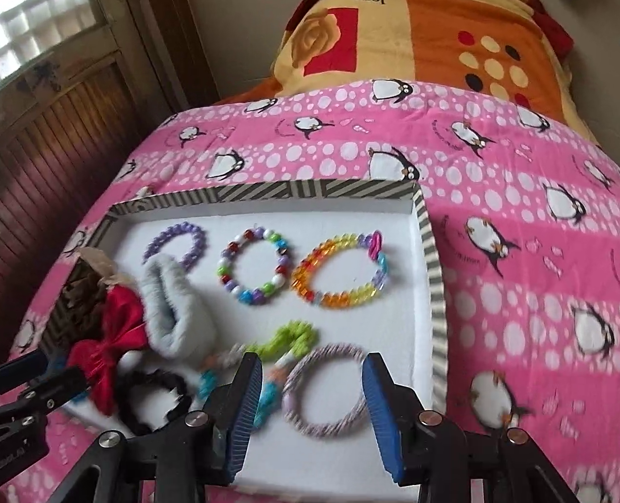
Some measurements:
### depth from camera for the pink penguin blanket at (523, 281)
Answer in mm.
197 millimeters

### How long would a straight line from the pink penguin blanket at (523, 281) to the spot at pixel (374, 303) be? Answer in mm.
129 millimeters

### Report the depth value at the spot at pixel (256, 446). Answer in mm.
153 millimeters

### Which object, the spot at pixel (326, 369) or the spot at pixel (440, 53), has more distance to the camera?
the spot at pixel (440, 53)

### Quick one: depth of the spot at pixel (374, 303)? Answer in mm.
207 millimeters

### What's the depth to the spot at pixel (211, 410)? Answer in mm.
77 millimeters

